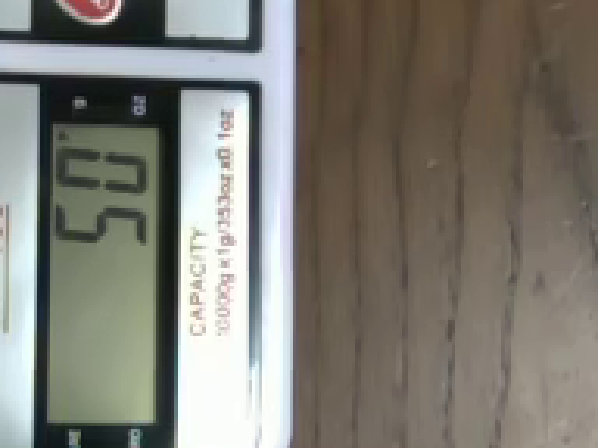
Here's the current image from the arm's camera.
<question>Which one is closer to the lens, point (210, 200) or point (409, 91), in this image? Reply in plain English.</question>
<answer>Measured from the camera, the closer of point (210, 200) and point (409, 91) is point (210, 200).</answer>
<question>Which one is closer to the lens, point (138, 412) or point (422, 315), in this image? Reply in plain English.</question>
<answer>Measured from the camera, the closer of point (138, 412) and point (422, 315) is point (138, 412).</answer>
<question>From where this photo was taken, how far away is point (356, 138) (cm)? Reply in plain English.</question>
<answer>From the lens, point (356, 138) is about 20.4 centimeters away.</answer>
<question>In this picture, how far from the camera is point (409, 79) (cm)? Reply in plain English.</question>
<answer>In camera coordinates, point (409, 79) has a depth of 20.8 centimeters.</answer>
<question>From point (422, 315), how far is point (409, 79) (cm)? Reply in plain English.</question>
<answer>Straight-line distance, point (422, 315) to point (409, 79): 4.5 centimeters.</answer>
